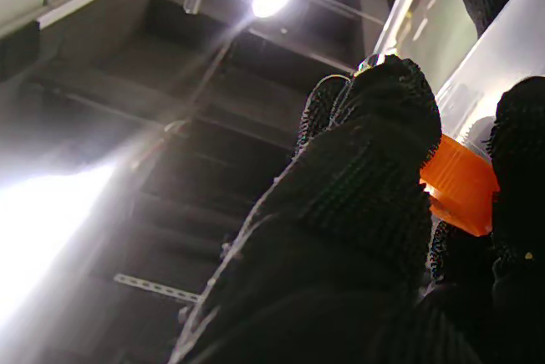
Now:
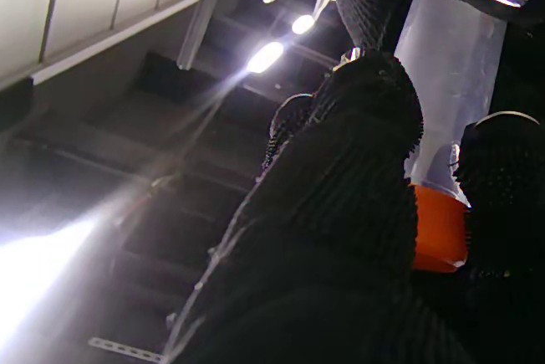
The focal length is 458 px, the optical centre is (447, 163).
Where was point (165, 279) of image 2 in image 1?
[182, 220]
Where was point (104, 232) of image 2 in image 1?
[123, 175]
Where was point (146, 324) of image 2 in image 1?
[167, 261]
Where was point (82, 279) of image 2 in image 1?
[103, 221]
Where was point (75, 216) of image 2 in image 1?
[94, 160]
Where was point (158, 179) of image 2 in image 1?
[170, 124]
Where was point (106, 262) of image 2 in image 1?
[125, 205]
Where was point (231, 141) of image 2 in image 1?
[240, 87]
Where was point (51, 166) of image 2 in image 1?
[64, 111]
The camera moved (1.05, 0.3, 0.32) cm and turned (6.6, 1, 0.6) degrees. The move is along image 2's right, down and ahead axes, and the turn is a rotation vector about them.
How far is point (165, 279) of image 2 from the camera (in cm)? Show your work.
Same point in image 1: (182, 220)
Lens distortion: small
Without the rotation = (182, 220) rotated by (-6.6, -1, -0.6) degrees = (166, 278)
Parallax in x = 166 − 165 = 1 px, too small to triangulate
Estimated depth ≈ 297.1 cm
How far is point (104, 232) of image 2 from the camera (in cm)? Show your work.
Same point in image 1: (123, 175)
Lens distortion: small
Without the rotation = (123, 175) rotated by (-6.6, -1, -0.6) degrees = (108, 232)
Parallax in x = 108 − 104 = 4 px, too small to triangulate
Estimated depth ≈ 296.6 cm
